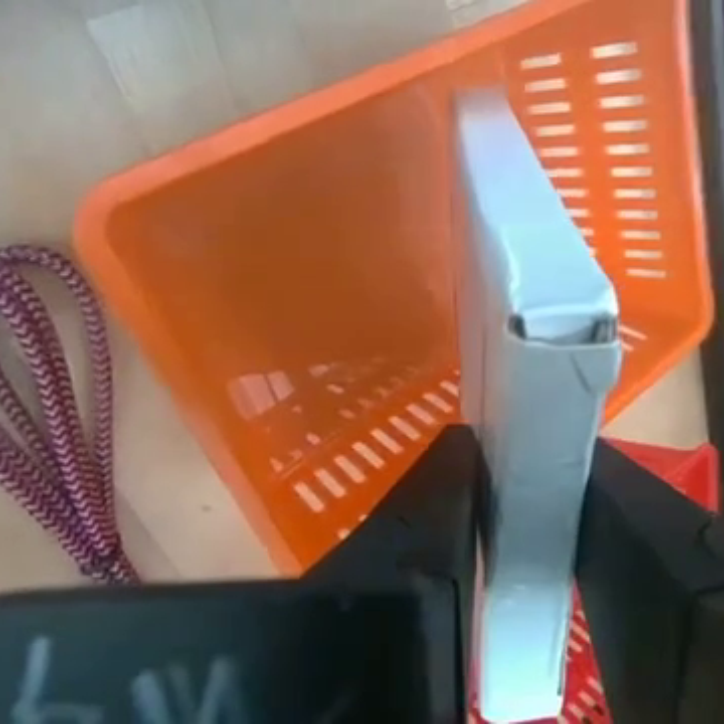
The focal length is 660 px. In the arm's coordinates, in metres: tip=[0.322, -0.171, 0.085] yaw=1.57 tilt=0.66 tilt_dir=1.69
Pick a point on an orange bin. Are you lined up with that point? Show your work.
Orange bin: pixel (318, 262)
Where the gripper would land if lowered straight down: (286, 345)
Gap right in the image ≈ 0.011 m
Gap up in the image ≈ 0.022 m
Image right, in the arm's axes = (cos(yaw), sin(yaw)) = (cos(1.57), sin(1.57)) = (0.001, 1.000)
Image up, in the arm's axes = (-sin(yaw), cos(yaw)) = (-1.000, 0.001)
Move = gap right · image right + gap up · image up = 0.011 · (0.001, 1.000) + 0.022 · (-1.000, 0.001) = (-0.022, 0.011) m
Target = tip + move = (0.322, -0.171) + (-0.022, 0.011) = (0.300, -0.160) m
Length of the move = √((-0.022)² + 0.011²) = 0.025 m
Lined up (within 0.02 m)? 0.025 ≥ 0.02, so no
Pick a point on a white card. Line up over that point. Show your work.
White card: pixel (525, 344)
Where the gripper would land if lowered straight down: (286, 345)
Gap right in the image ≈ -0.023 m (measured in the arm's xy plane; from this camera angle, the point appears right of the landing spot)
Gap up in the image ≈ 0.030 m
Image right, in the arm's axes = (cos(yaw), sin(yaw)) = (cos(1.57), sin(1.57)) = (0.001, 1.000)
Image up, in the arm's axes = (-sin(yaw), cos(yaw)) = (-1.000, 0.001)
Move = gap right · image right + gap up · image up = -0.023 · (0.001, 1.000) + 0.030 · (-1.000, 0.001) = (-0.030, -0.023) m
Target = tip + move = (0.322, -0.171) + (-0.030, -0.023) = (0.292, -0.194) m
Length of the move = √((-0.030)² + (-0.023)²) = 0.038 m
Lined up to begin with (within 0.02 m)? 0.038 ≥ 0.02, so no
